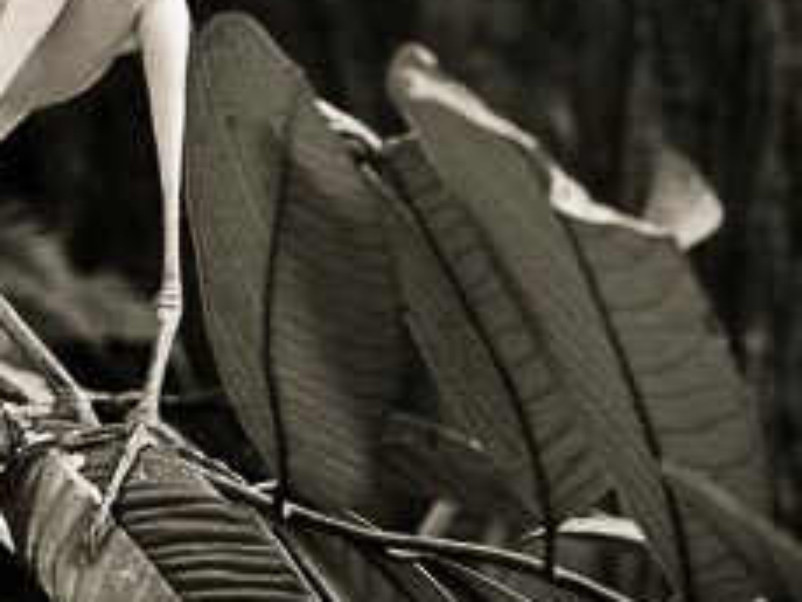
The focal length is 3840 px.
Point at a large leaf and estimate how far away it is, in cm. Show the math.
Location: (607, 323)
Edge pixels: (411, 50), (747, 596)
Size in pixels = sqrt((747 - 411)**2 + (596 - 50)**2) = 641 px
True size ~ 36.0 cm
Depth = focal length * true size / size in pixels = 3840 * 36.0 / 641 = 215.7 cm
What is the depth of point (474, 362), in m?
2.317
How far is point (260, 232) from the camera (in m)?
2.289
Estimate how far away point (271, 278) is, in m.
2.295
